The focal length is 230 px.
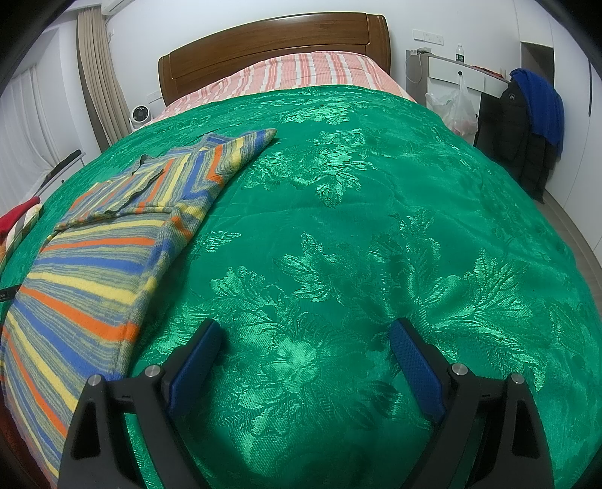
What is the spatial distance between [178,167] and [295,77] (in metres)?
1.166

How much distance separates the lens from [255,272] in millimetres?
128

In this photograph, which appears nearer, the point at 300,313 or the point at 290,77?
the point at 300,313

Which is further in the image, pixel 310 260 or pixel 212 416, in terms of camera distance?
pixel 310 260

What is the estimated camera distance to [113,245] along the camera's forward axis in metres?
0.150

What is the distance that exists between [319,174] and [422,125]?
0.259m

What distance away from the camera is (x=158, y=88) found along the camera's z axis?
130.0cm

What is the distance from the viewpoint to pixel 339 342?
9.6 cm

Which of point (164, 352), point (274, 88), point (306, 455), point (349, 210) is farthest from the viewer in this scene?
point (274, 88)

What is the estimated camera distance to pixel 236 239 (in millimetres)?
150

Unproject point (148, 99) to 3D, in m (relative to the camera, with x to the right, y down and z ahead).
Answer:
(-1.424, -1.463, 1.361)

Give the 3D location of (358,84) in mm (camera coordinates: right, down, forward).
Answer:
(280, -888, 900)

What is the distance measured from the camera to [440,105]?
96.8cm

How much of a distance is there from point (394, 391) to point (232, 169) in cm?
23.0

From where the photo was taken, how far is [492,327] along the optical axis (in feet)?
0.272

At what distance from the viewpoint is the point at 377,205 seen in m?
0.158

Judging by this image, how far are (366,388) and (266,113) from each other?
51.9 centimetres

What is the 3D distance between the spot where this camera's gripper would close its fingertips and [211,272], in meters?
0.064

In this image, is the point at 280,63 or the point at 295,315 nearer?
the point at 295,315

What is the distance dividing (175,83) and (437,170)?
2.021 metres

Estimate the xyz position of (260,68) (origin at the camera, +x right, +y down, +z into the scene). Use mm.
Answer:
(-271, -1180, 1047)

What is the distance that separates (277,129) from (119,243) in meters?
0.273

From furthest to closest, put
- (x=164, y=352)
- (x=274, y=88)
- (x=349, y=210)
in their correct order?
(x=274, y=88), (x=349, y=210), (x=164, y=352)

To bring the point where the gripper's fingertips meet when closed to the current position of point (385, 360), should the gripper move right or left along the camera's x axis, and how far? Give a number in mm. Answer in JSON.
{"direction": "right", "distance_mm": 34}

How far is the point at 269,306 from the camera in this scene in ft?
0.367

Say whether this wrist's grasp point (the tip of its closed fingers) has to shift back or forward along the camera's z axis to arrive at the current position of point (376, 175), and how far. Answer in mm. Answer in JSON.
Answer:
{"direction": "forward", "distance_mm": 60}

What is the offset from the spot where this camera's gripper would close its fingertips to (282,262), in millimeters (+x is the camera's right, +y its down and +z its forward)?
(-13, -34, 1)
